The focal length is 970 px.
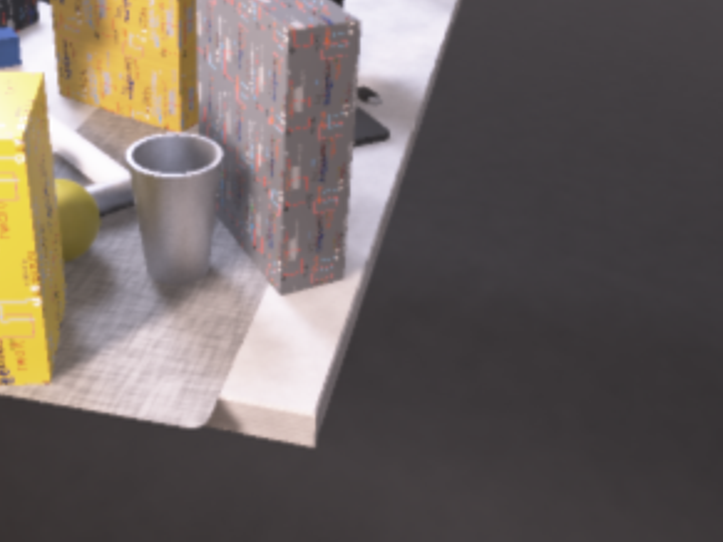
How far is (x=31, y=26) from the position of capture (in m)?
1.144

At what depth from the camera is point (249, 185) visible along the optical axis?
0.722 metres

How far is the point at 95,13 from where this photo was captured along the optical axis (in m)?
0.906

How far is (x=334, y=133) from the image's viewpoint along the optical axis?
2.175 ft

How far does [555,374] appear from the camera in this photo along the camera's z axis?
196.0 centimetres

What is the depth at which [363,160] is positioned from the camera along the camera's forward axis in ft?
2.982
